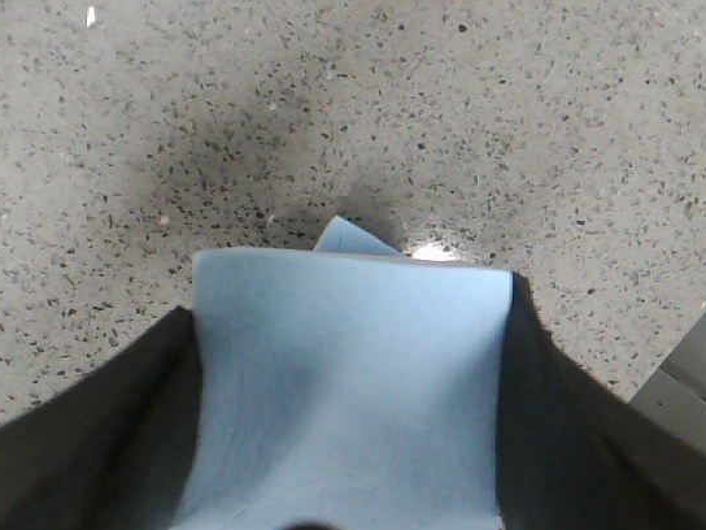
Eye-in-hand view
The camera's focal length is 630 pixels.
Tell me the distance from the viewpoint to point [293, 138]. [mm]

Point [293, 138] sits about 235 mm away.

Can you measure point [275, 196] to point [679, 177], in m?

About 0.155 m, straight-line.

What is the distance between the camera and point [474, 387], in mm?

113 mm.

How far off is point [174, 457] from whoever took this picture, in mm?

I'd say 101 mm.

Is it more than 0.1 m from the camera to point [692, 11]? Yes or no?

yes

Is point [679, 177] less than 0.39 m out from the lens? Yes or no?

yes

